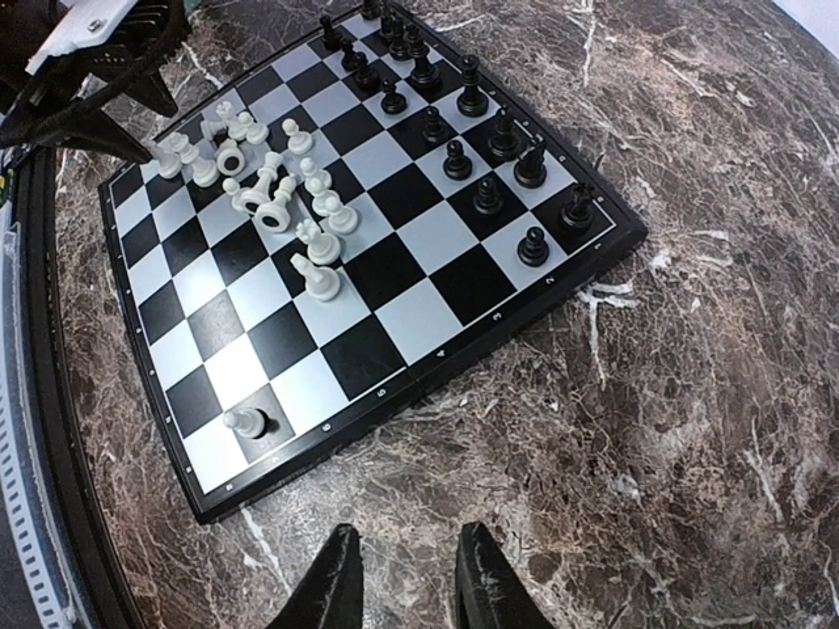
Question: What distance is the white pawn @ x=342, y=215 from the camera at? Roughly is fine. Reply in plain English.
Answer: In this image, the depth of the white pawn @ x=342, y=215 is roughly 9 in.

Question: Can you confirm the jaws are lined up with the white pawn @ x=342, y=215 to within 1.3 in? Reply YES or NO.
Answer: NO

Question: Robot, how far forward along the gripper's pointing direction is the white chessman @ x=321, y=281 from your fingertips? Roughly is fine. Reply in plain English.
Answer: To be level with the white chessman @ x=321, y=281, the gripper must still advance 5 in.

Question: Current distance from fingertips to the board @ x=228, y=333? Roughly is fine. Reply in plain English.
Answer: The straight-line distance between the gripper tips and the board @ x=228, y=333 is 7 in.

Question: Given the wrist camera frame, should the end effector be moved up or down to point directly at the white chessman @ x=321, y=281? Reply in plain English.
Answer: Per the wrist feed, pointing the jaws at the white chessman @ x=321, y=281 needs a move up.

